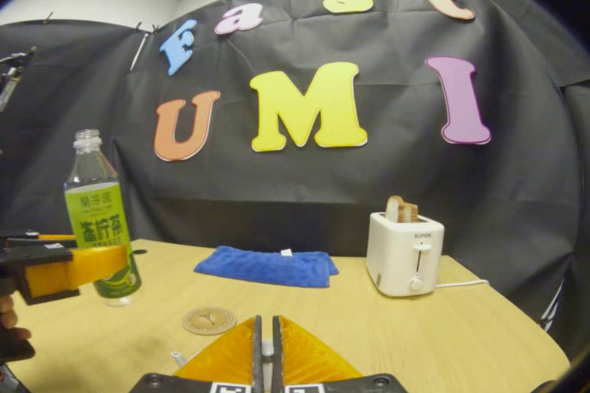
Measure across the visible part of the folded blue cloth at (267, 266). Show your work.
True size ≈ 37.0 cm
Endpoints: (199, 263), (338, 271)
Size in the image = √((338 - 199)² + (271 - 263)²) = 139 px
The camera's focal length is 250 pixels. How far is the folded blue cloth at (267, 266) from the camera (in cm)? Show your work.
Depth = focal length · true size / size in the image = 250 · 37.0 / 139 = 66.5 cm
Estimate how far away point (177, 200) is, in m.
0.890
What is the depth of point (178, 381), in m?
0.063
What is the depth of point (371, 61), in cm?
56.9
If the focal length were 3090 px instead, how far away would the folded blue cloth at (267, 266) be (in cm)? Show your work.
Depth = focal length · true size / size in the image = 3090 · 37.0 / 139 = 822.5 cm
